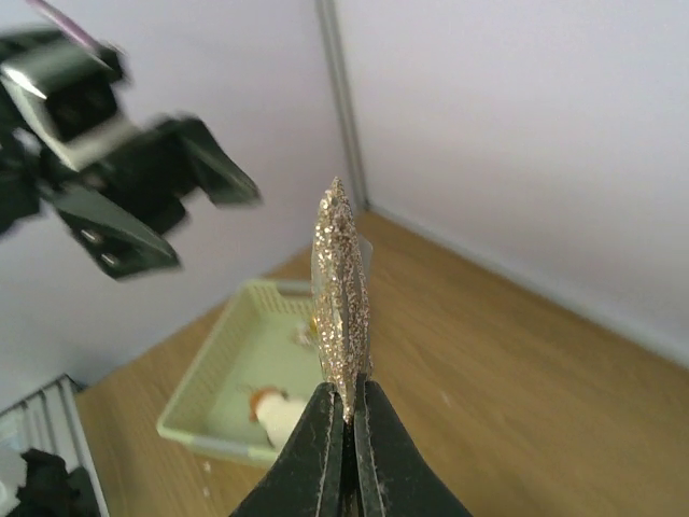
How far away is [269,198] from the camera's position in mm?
891

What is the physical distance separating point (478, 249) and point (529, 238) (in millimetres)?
125

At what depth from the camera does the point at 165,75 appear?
663 mm

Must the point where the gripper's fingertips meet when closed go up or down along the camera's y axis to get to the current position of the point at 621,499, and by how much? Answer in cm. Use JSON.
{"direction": "down", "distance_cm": 23.6}

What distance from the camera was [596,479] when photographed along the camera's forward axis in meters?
0.488

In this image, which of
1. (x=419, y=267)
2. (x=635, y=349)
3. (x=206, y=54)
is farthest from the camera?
(x=419, y=267)

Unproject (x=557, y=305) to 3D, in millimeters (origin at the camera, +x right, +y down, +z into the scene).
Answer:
(347, 74, 689)

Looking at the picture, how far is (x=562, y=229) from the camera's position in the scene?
65.1cm

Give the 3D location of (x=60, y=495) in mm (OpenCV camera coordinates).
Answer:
(-331, 274, 484)

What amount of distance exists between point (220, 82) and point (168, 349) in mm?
489

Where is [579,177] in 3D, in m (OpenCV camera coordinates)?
(0.325, -0.115, 0.581)

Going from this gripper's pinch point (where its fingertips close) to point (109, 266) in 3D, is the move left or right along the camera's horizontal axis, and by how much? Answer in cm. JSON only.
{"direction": "left", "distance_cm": 15.3}

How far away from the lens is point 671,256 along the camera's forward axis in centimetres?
54.1

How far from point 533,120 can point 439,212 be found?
1.000ft

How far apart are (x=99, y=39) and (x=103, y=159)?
1.488ft

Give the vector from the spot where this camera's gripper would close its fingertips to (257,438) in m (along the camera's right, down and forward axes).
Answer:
(-0.128, 0.225, 0.509)

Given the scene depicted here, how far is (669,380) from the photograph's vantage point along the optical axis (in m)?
0.560

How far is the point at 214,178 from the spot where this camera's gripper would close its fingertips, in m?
0.232

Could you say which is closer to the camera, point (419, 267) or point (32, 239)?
point (32, 239)

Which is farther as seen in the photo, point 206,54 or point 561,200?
point 206,54

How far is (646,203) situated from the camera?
52.8cm

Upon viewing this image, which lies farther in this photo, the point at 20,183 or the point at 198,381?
the point at 198,381

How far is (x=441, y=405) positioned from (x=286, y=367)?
25.3 centimetres

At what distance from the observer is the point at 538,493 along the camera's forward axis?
48.8 centimetres

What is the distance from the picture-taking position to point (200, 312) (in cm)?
90.4

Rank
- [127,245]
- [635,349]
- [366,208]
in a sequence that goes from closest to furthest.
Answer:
1. [127,245]
2. [635,349]
3. [366,208]

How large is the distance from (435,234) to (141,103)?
596 mm
